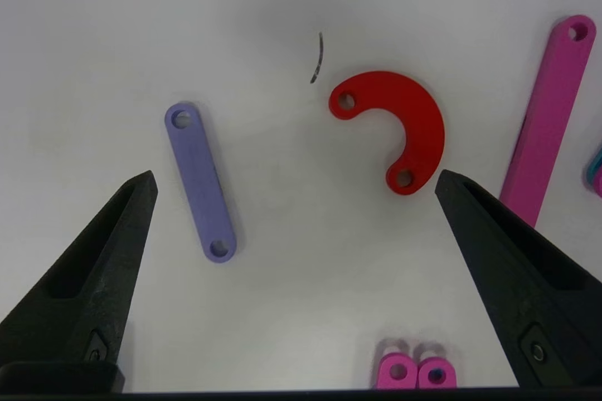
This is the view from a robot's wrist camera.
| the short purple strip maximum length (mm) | 88 |
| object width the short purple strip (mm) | 20 |
